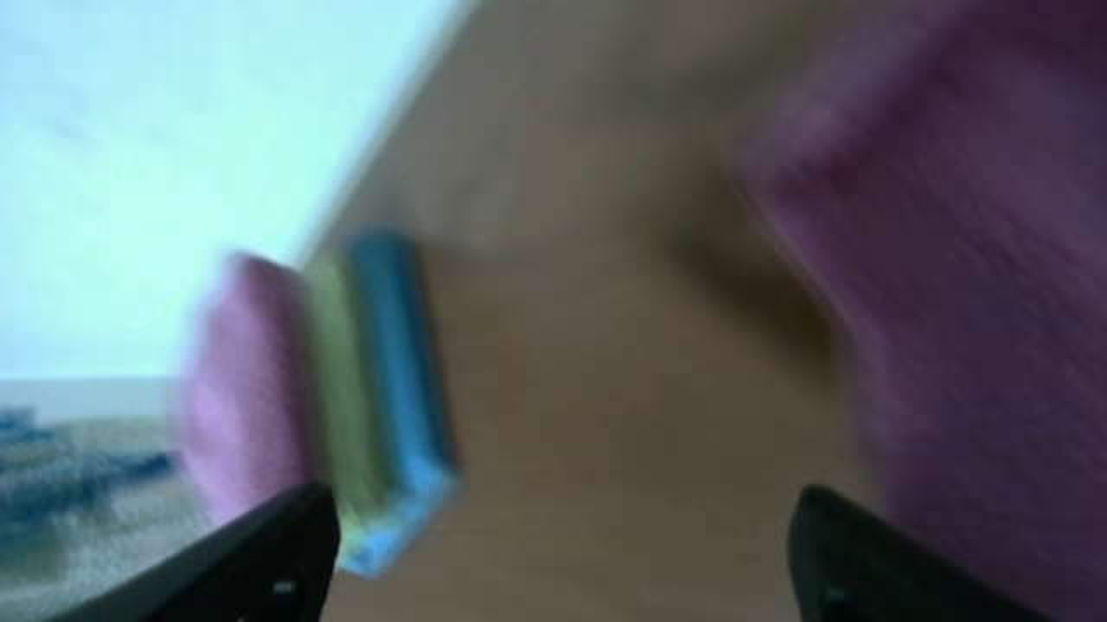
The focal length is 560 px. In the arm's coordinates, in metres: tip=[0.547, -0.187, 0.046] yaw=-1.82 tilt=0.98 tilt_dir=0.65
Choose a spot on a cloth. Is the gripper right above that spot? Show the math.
Cloth: pixel (924, 171)
Spot straight below the gripper: (715, 475)
Error right in the image ≈ 0.044 m
Error up in the image ≈ 0.059 m
Image right, in the arm's axes = (cos(yaw), sin(yaw)) = (cos(-1.82), sin(-1.82)) = (-0.247, -0.969)
Image up, in the arm's axes = (-sin(yaw), cos(yaw)) = (0.969, -0.247)
Move = error right × image right + error up × image up = 0.044 × (-0.247, -0.969) + 0.059 × (0.969, -0.247) = (0.046, -0.057) m
New position = tip + move = (0.547, -0.187) + (0.046, -0.057) = (0.593, -0.244) m
Distance to move = √(0.046² + (-0.057)²) = 0.073 m
Lined up (within 0.02 m)? 0.073 ≥ 0.02, so no
